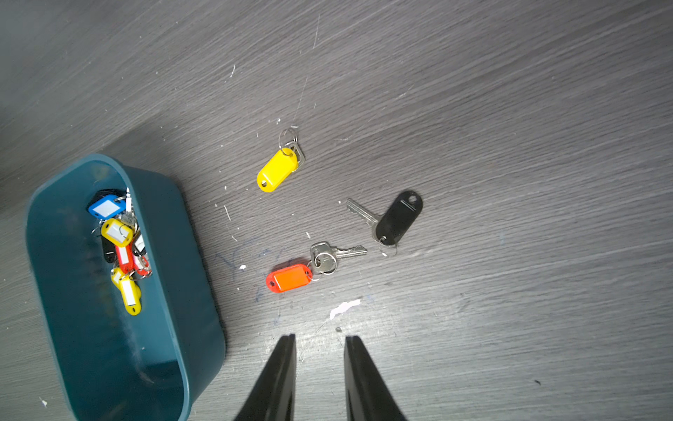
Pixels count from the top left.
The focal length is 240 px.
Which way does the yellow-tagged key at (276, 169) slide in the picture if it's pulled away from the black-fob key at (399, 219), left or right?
left
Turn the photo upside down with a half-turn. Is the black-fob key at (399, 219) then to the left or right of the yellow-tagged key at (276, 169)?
left
